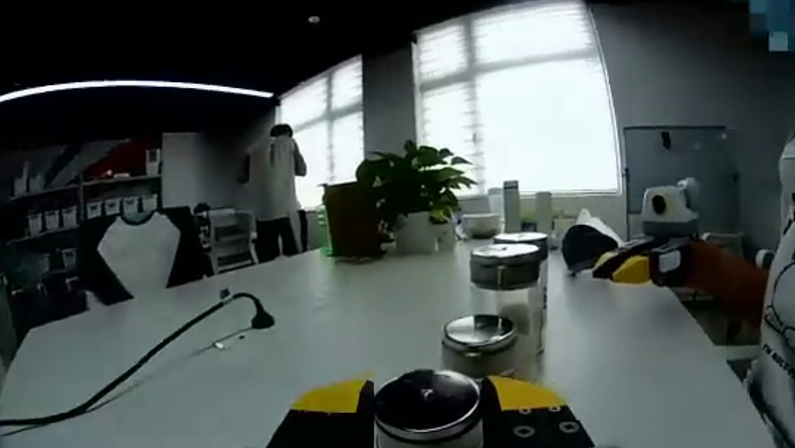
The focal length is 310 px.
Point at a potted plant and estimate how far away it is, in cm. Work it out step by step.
Position in the image: (415, 182)
Edges: (379, 215), (462, 170)
Apparent size = √((462 - 379)² + (215 - 170)²) = 94 px
Actual size ≈ 30.6 cm
Depth = focal length · actual size / apparent size = 310 · 30.6 / 94 = 100.9 cm
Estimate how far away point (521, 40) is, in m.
2.19
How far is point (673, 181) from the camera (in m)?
1.59
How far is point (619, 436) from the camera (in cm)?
15.5
